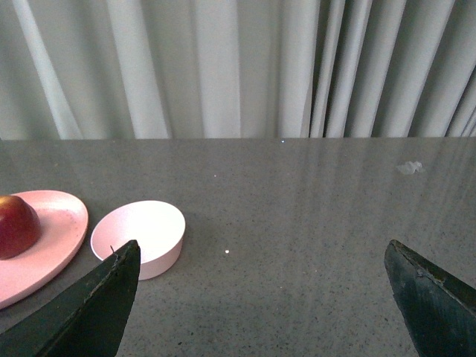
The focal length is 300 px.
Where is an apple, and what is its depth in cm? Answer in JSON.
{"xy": [20, 228], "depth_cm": 39.9}
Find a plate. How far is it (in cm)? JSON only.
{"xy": [62, 212], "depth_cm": 48.4}
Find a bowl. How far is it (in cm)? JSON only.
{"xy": [154, 223], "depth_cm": 44.8}
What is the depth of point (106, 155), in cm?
66.9
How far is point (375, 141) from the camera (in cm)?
72.7
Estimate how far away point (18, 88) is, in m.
0.709
